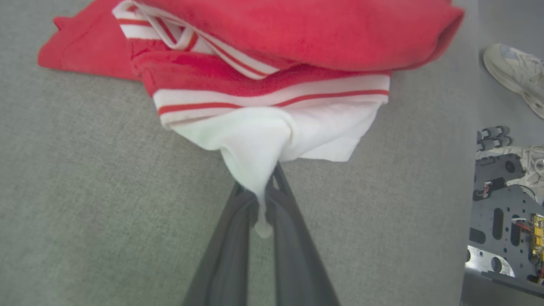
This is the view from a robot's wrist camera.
(1) Which one is deeper in the image, the point at (206, 155) or the point at (460, 55)?
Solution: the point at (460, 55)
(2) Estimate the distance from the camera to the point at (414, 158). Report lengths in centimetres. Roughly is fine.
Solution: 17 centimeters
(3) Tell me the distance from the camera to the point at (325, 80). Report lengths in centimetres. Roughly is fine.
Solution: 14 centimeters
(4) How far is the point at (414, 158) from the point at (411, 283) (centimetres)? Roughly is fine.
Solution: 9 centimeters
(5) Can you tell how far the point at (411, 283) is from the camera (centimetres)? Roughly is fine.
Solution: 15 centimeters
(6) What's the range from the camera to the point at (82, 171) (centimetres)? Roughly is fine.
Solution: 13 centimeters
